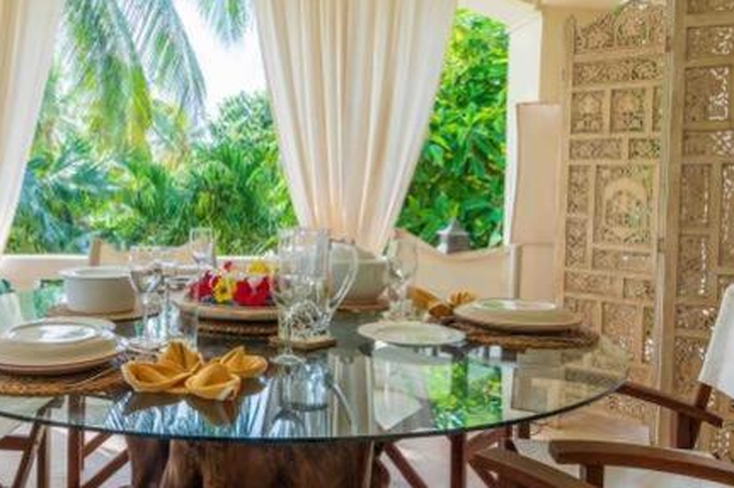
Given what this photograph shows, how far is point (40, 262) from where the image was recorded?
4.03m

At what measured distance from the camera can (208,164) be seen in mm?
5805

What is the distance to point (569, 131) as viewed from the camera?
365 cm

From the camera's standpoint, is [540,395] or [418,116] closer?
[540,395]

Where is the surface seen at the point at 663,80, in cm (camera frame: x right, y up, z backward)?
(108, 63, -325)

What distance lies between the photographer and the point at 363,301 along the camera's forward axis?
216cm

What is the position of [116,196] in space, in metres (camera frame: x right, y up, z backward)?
(-2.07, 0.39, -6.25)

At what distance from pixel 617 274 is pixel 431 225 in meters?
2.80

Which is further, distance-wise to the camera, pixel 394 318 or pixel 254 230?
pixel 254 230

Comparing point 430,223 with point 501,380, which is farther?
point 430,223

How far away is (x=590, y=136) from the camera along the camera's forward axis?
360 centimetres

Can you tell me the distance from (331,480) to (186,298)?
2.01 feet

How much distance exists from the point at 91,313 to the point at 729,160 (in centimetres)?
227

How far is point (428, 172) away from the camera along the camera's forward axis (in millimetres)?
6265

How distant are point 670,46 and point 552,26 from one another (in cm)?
118

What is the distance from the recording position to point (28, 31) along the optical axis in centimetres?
348

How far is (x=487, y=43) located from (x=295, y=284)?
16.9ft

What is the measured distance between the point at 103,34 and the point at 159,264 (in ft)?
17.5

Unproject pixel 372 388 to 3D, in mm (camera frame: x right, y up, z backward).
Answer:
(-2, -252, -1441)

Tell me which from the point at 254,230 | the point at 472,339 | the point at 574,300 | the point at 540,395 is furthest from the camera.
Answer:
the point at 254,230

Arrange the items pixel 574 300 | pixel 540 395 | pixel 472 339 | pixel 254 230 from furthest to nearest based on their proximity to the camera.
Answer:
pixel 254 230
pixel 574 300
pixel 472 339
pixel 540 395

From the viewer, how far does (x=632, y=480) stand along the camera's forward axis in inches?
74.7

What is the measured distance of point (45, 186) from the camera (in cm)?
628
